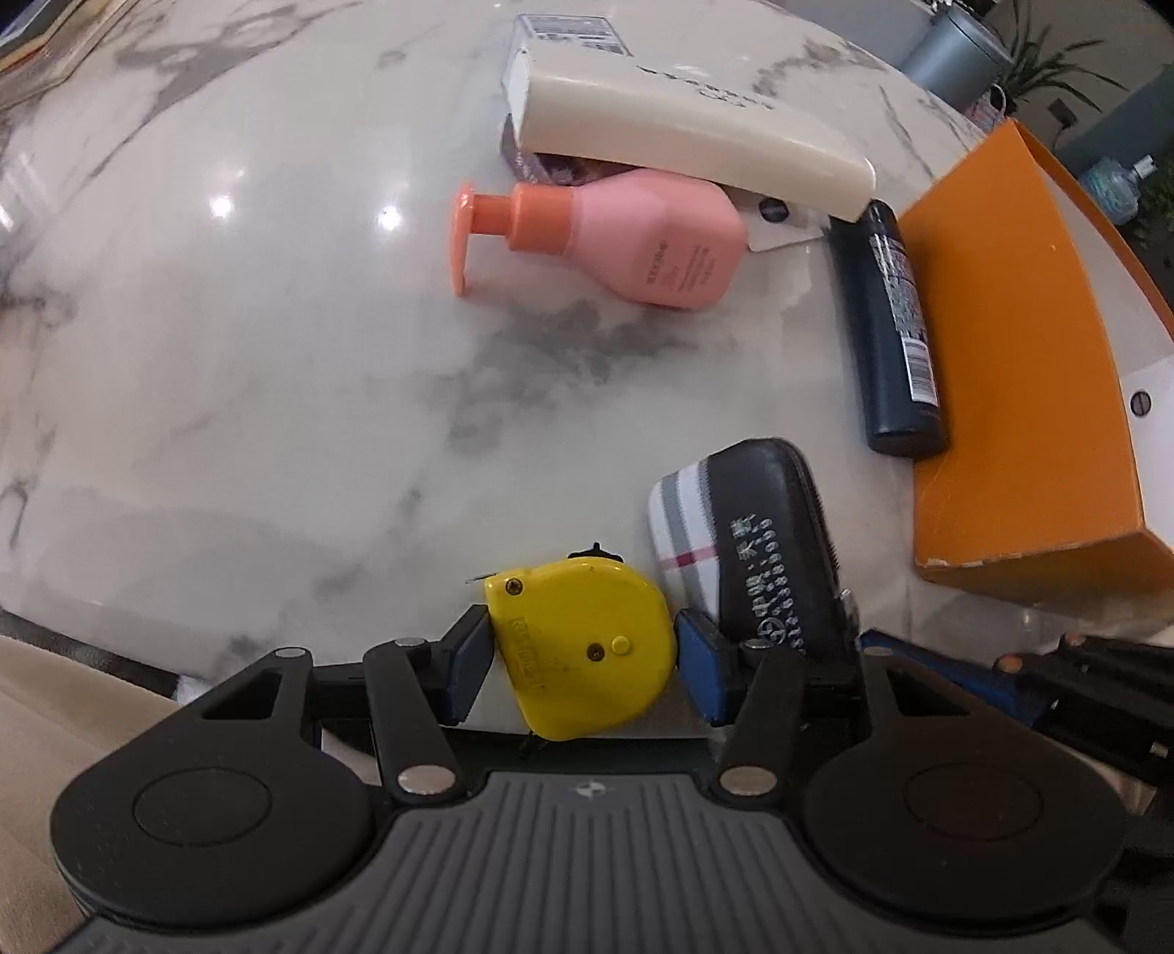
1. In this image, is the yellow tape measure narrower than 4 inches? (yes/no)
yes
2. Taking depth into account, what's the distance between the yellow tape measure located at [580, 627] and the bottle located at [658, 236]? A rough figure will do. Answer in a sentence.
The yellow tape measure located at [580, 627] and the bottle located at [658, 236] sit about 5 inches from each other.
